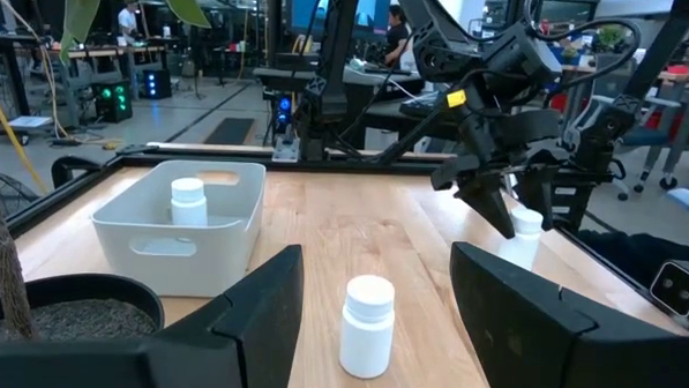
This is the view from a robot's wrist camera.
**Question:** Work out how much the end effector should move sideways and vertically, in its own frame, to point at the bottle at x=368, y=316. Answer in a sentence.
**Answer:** Shift 0.4 inches right and 5.0 inches down.

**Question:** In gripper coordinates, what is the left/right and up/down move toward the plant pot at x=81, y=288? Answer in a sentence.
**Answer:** You'd move 7.2 inches left and 3.6 inches down.

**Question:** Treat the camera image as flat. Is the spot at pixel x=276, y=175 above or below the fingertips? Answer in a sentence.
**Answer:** The spot at pixel x=276, y=175 appears above the fingertips in the camera image.

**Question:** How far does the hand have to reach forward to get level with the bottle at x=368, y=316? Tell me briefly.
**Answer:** The bottle at x=368, y=316: 5.2 inches.

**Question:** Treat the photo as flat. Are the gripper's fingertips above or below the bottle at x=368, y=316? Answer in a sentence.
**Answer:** The gripper's fingertips appear above the bottle at x=368, y=316 in the photo.

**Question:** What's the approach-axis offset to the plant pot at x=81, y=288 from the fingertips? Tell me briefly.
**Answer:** Close to 4.5 inches.

